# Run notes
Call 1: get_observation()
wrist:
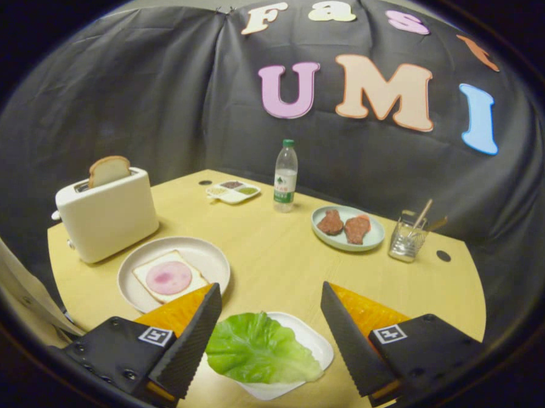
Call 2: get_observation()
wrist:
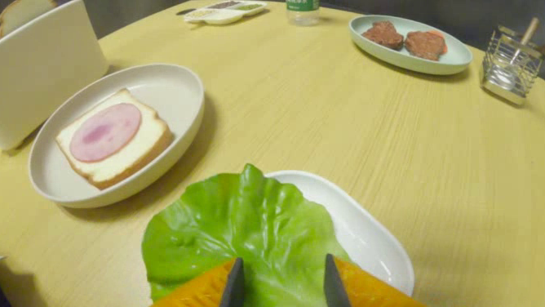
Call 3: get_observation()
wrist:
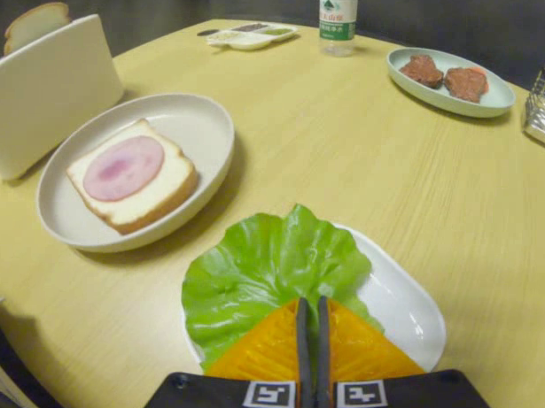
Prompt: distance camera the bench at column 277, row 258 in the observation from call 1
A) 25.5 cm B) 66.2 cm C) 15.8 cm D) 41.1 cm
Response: D

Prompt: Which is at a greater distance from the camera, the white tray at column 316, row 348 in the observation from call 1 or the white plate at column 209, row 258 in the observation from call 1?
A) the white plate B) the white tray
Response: A

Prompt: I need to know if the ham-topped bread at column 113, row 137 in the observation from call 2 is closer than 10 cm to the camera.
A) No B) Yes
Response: A

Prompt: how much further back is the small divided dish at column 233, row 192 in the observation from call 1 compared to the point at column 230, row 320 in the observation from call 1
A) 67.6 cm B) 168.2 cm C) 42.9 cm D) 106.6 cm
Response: C

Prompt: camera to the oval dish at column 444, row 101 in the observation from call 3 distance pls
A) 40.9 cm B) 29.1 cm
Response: B

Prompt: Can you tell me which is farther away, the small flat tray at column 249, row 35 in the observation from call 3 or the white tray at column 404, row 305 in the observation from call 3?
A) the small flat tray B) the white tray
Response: A

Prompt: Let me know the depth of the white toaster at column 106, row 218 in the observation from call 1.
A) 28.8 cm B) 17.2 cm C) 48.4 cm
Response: A

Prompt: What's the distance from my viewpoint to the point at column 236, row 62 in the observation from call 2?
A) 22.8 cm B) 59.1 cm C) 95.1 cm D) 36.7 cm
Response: D

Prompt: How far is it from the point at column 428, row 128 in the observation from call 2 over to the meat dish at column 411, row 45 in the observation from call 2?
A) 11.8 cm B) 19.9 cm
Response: B

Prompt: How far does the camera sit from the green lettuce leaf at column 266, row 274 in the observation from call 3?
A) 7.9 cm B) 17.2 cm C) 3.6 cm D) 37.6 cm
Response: B

